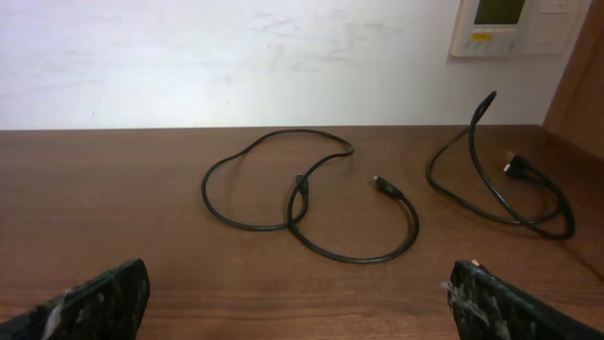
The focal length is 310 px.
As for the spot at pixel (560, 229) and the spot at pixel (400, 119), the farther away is the spot at pixel (400, 119).
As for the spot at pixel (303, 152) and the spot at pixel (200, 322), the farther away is the spot at pixel (303, 152).
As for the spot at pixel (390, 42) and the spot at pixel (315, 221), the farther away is the spot at pixel (390, 42).
